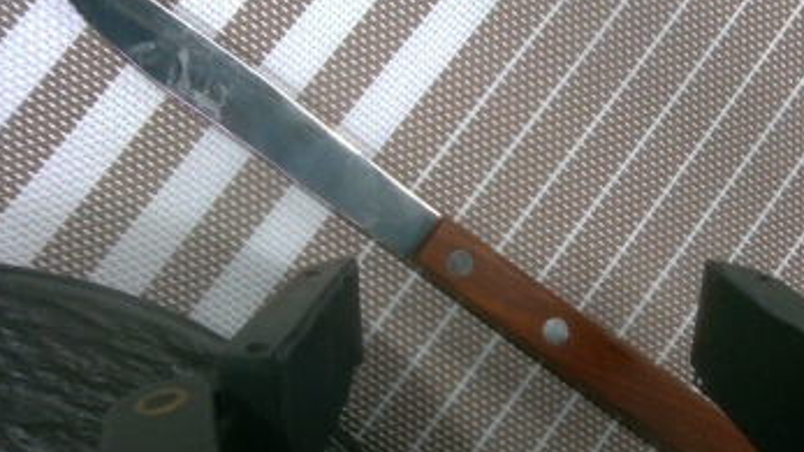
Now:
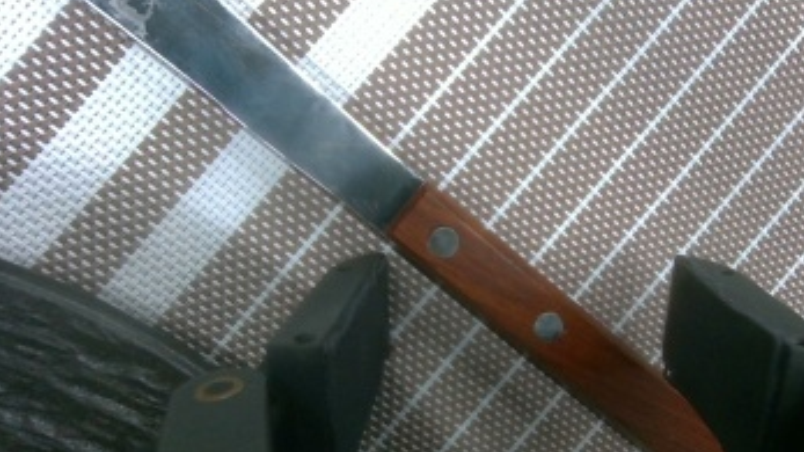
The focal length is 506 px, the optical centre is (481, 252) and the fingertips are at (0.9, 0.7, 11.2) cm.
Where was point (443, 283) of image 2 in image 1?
[462, 300]
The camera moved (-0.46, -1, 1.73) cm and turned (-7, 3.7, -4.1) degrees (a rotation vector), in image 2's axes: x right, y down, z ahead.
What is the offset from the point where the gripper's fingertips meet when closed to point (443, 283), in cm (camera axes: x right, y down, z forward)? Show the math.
In image 1: (462, 300)
Lens distortion: small
With the camera's turn undone = (462, 300) rotated by (7, -3.7, 4.1) degrees = (428, 235)
Shift in y = 235 − 283 = -48 px
Pixels from centre = 235 − 252 = -17 px
Depth = (focal length × move down − pixels from centre × move ahead) ÷ shift = (506 × (-1) − (-17) × 1.73) ÷ (-48) = (-506 − (-29.41)) ÷ (-48) = -476.59 ÷ (-48) = 9.9 cm
Right of the camera = (x − centre x) × depth ÷ focal length = (443 − 481) × 9.9 ÷ 506 = -0.7 cm
Down from the camera = (y − centre y) × depth ÷ focal length = (283 − 252) × 9.9 ÷ 506 = 0.6 cm
From the fingertips = (right, down, depth) − fingertips = (-0.7, 0.6, 9.9) − (0.9, 0.7, 11.2) = (-1.6, -0.1, -1.3) cm
If I closed now, would that point be between the fingertips? yes
